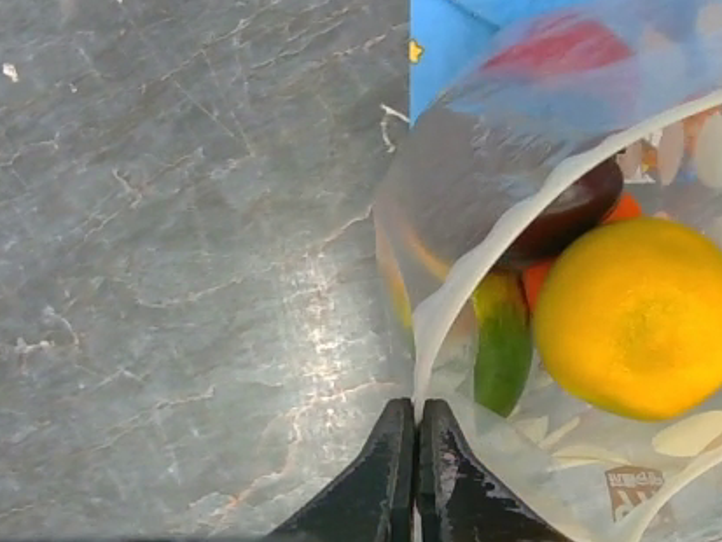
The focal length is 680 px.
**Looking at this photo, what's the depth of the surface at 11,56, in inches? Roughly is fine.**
I'd say 15 in.

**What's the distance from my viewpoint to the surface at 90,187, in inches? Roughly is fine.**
Roughly 15 in from the viewpoint.

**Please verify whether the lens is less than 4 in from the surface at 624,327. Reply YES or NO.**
NO

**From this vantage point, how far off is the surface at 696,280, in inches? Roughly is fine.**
It's roughly 8 in from the lens.

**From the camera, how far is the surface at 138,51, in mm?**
Somewhere near 385 mm.

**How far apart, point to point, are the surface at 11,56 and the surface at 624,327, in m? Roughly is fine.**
0.35 m or so.

